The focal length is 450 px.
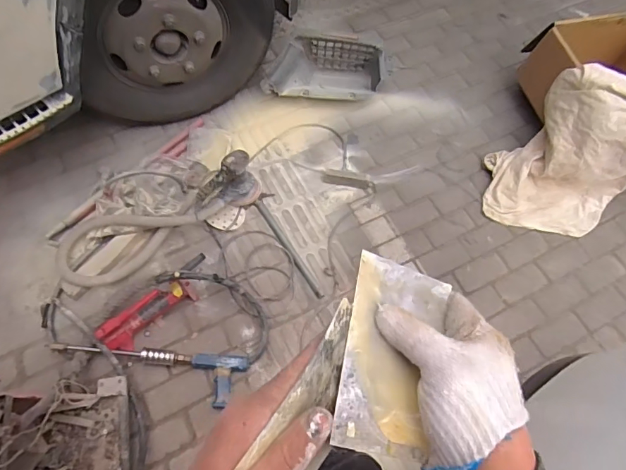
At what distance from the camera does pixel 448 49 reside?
2.030m

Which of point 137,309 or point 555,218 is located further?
point 555,218

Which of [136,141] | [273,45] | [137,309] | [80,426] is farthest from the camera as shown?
[273,45]

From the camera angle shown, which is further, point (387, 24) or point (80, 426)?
point (387, 24)

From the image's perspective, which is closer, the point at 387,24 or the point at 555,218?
the point at 555,218

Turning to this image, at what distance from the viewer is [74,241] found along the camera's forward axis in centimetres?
149.8

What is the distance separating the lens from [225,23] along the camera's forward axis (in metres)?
1.512

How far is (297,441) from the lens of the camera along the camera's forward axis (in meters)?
0.281

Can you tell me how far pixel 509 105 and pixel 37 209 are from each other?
75.02 inches

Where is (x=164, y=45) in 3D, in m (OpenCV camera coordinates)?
(-0.483, -0.615, 1.449)

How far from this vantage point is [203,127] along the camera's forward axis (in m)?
1.743

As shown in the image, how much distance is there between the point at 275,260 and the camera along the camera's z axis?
153.9 cm

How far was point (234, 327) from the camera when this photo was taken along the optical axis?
4.680ft

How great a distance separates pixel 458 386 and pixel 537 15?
7.864 feet

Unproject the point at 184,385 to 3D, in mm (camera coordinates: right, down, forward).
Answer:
(-399, 466, 1381)

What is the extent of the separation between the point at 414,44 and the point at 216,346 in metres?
1.592

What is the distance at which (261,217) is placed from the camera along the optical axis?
1.624 metres

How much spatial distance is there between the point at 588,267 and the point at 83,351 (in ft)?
5.613

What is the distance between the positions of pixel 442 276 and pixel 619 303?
607mm

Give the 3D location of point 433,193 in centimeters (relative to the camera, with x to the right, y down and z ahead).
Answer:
(45.6, -16.0, 169.9)

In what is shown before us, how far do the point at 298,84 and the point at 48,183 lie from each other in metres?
1.077

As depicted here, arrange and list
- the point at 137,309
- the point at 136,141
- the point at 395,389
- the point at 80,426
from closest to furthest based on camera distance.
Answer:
the point at 395,389
the point at 80,426
the point at 137,309
the point at 136,141

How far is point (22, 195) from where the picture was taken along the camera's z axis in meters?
1.646
